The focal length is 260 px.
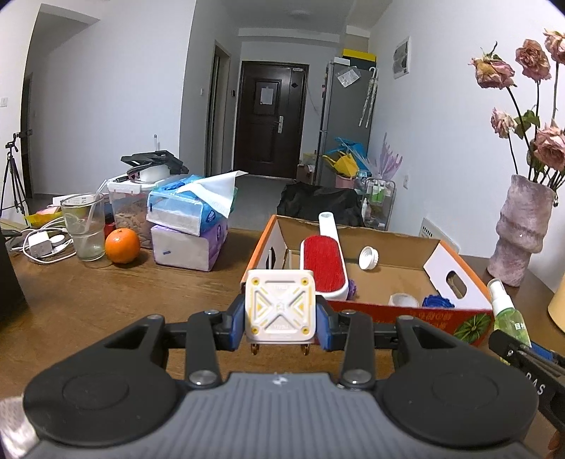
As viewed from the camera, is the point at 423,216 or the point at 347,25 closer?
the point at 423,216

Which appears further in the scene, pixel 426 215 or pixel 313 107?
pixel 313 107

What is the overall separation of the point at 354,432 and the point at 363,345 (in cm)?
3.7

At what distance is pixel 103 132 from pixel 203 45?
1.523 metres

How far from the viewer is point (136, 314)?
294 mm

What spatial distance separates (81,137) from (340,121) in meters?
3.091

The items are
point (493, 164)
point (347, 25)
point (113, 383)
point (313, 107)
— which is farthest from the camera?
point (313, 107)

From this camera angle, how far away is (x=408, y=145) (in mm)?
1716

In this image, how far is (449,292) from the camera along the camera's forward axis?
36.7 cm

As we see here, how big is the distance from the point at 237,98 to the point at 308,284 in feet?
15.898

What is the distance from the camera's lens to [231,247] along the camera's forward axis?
0.495m

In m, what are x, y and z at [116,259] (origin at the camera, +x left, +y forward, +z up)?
(0.272, 0.374, -0.039)

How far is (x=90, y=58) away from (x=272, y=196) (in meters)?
3.131

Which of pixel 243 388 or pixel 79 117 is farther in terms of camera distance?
pixel 79 117

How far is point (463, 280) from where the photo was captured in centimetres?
34.4

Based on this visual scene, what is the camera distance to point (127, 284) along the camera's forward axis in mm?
346

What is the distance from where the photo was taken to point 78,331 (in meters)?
0.240

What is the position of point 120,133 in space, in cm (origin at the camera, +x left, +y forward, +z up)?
(176.4, 235.4, 111.8)

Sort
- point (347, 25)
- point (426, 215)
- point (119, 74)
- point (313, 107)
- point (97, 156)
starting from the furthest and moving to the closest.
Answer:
point (313, 107) → point (347, 25) → point (97, 156) → point (119, 74) → point (426, 215)

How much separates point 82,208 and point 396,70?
2434 millimetres

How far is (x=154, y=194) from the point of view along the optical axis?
372mm

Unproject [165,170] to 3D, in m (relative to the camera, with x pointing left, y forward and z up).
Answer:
(0.212, 0.440, 0.120)

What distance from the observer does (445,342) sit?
0.074 metres
